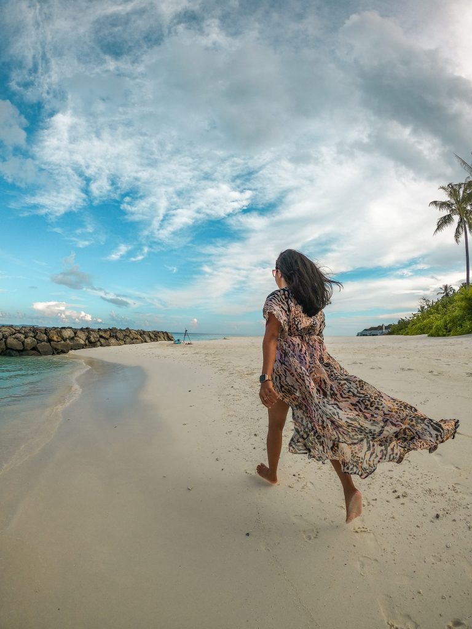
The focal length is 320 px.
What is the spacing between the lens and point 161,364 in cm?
1243

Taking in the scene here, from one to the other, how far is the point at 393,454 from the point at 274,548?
0.99 m

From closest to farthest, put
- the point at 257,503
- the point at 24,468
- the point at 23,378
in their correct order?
1. the point at 257,503
2. the point at 24,468
3. the point at 23,378

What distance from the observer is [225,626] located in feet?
5.16

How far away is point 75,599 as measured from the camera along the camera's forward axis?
1.73 metres

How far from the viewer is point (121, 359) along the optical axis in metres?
17.1

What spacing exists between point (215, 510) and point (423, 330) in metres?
19.4

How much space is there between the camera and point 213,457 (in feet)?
11.4

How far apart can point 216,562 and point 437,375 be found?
5.48 metres

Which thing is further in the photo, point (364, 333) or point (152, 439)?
point (364, 333)

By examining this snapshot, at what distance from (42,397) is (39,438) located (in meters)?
3.15

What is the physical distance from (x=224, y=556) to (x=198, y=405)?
3.55 m

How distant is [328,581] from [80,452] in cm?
303

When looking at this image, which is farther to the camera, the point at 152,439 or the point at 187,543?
the point at 152,439

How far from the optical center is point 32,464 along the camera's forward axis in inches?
134

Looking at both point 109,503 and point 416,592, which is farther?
point 109,503

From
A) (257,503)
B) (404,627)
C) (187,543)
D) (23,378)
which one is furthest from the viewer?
(23,378)

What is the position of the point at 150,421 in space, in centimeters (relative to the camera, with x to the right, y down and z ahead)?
(-130, 162, 492)

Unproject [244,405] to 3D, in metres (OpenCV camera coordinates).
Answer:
(0.15, 1.49, 5.30)

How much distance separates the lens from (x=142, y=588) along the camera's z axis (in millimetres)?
1792

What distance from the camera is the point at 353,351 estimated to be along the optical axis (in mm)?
11398

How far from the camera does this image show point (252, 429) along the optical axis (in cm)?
422

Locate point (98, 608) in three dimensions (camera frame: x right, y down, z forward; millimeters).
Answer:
(-714, 1521, 1677)
